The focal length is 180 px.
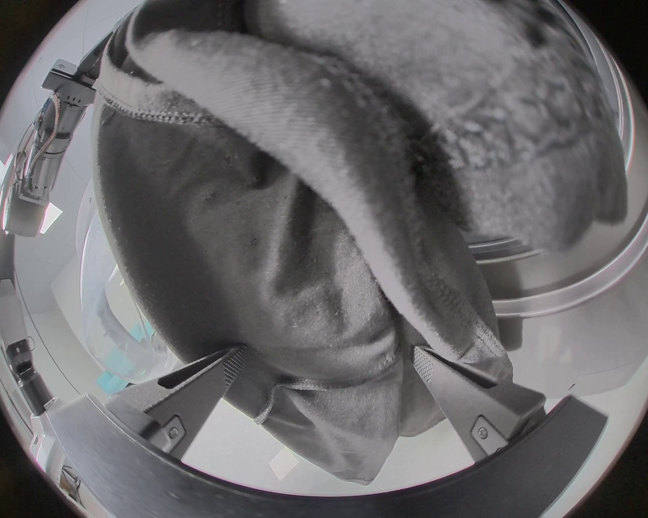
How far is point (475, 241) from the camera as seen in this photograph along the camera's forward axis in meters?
0.11
